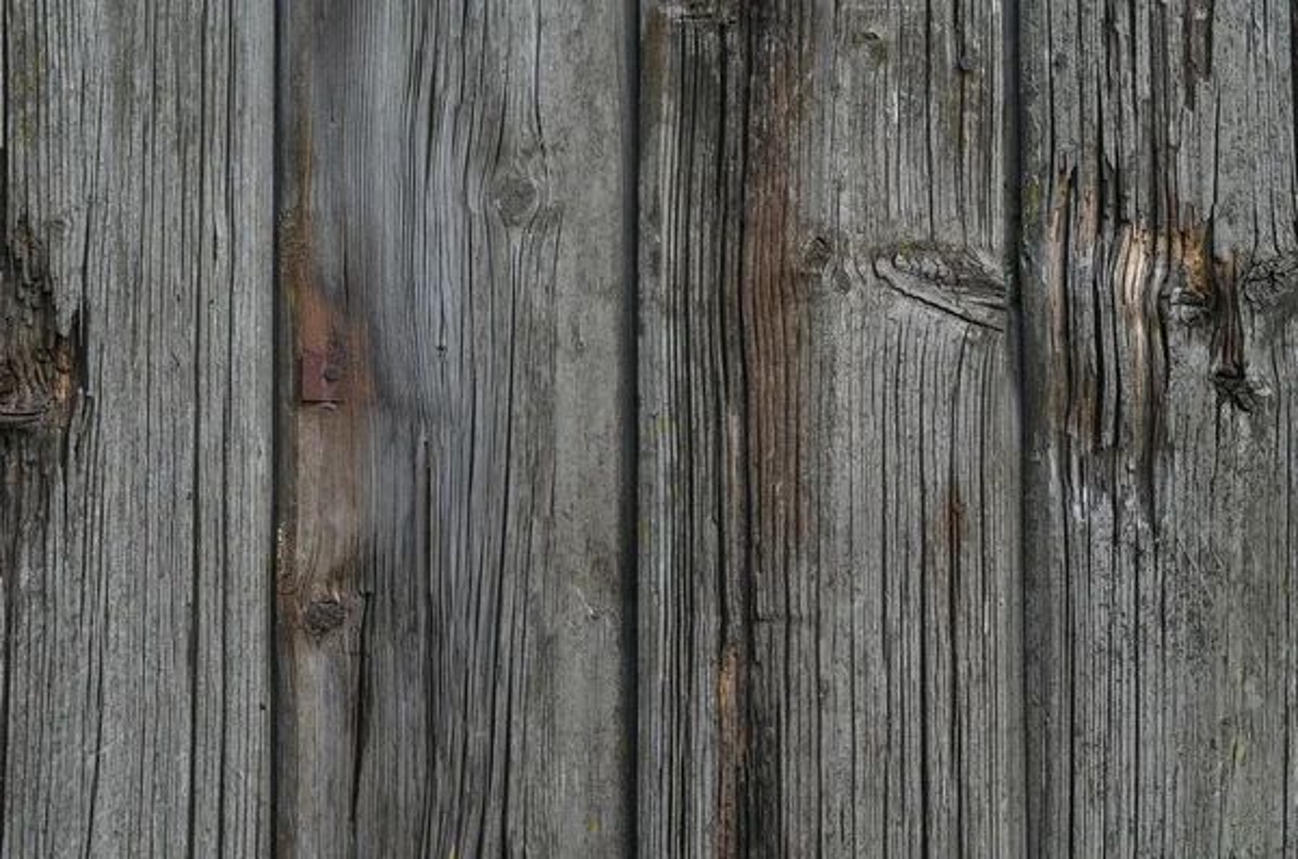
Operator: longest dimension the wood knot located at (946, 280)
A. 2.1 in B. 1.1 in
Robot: A. 2.1 in
